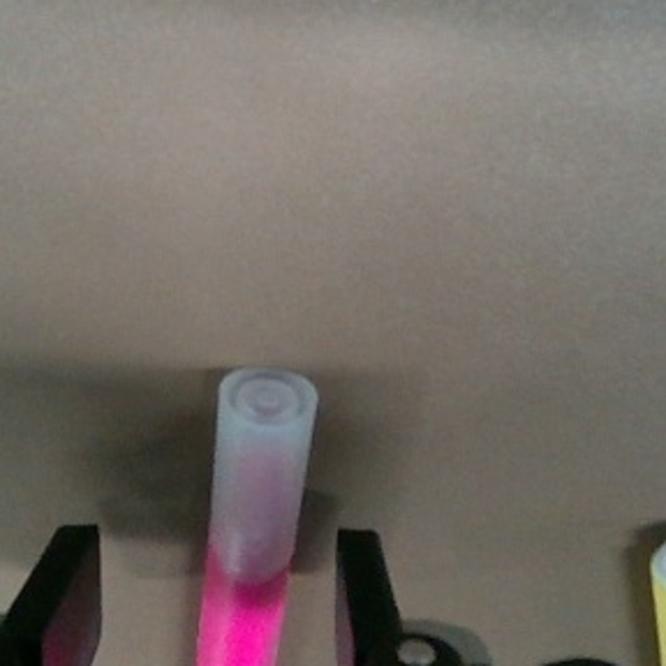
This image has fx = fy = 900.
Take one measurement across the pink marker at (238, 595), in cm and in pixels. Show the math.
Actual span ≈ 1.4 cm
Endpoints: (204, 593), (285, 599)
Span in the image = √((285 - 204)² + (599 - 593)²) = 81 px
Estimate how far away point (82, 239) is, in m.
0.133
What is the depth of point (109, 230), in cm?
13.3
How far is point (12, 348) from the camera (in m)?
0.144
